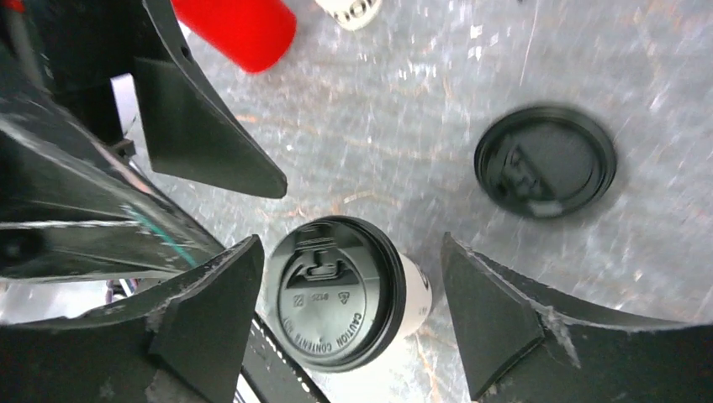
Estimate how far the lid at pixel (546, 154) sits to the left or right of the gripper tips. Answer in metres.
0.146 metres right
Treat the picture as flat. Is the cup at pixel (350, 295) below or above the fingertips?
below
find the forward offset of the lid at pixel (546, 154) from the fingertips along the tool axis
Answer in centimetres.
around 12.0 centimetres
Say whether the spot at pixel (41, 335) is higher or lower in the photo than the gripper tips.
lower
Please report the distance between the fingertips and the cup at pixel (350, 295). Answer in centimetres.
around 5.4 centimetres
